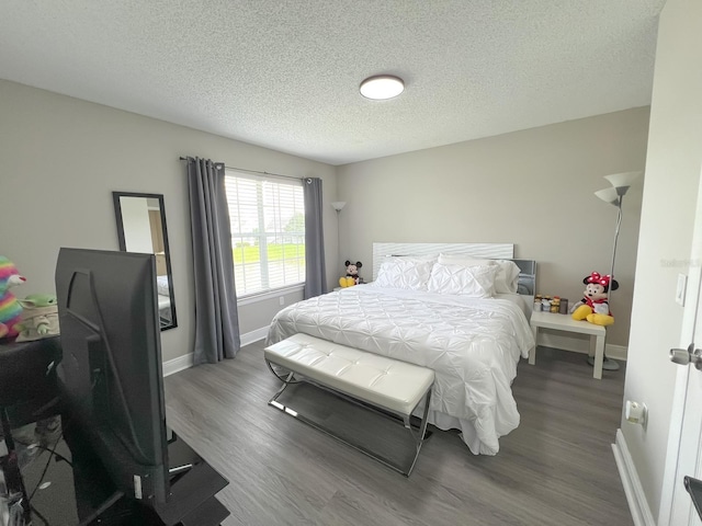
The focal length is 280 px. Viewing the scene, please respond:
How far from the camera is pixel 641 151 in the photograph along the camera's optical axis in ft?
8.39

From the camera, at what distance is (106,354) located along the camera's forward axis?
0.58 metres

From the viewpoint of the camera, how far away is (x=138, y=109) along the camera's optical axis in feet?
7.74

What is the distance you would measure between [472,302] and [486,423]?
49.4 inches

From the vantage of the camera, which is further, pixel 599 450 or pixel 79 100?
pixel 79 100

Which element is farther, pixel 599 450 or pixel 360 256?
pixel 360 256

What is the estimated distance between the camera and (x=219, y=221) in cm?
306

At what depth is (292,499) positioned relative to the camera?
1.45 m

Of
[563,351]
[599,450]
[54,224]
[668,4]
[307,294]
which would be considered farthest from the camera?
[307,294]

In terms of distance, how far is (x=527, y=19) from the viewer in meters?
1.43

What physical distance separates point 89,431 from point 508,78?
111 inches

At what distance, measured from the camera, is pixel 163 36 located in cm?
151

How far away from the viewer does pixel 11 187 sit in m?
1.90

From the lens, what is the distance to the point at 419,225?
12.8 feet

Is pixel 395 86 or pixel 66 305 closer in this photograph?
pixel 66 305

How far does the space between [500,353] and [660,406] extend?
736 millimetres

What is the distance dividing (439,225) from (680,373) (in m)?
2.88

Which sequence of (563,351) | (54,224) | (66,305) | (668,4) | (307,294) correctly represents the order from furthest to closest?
(307,294)
(563,351)
(54,224)
(668,4)
(66,305)

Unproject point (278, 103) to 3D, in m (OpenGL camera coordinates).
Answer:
(-0.60, 1.31, -2.31)

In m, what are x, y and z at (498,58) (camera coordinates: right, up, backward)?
(0.92, 1.28, -1.75)

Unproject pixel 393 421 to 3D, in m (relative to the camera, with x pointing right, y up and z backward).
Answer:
(0.30, -1.14, -2.02)

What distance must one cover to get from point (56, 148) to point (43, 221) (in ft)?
1.80

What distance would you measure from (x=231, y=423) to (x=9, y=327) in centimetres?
136
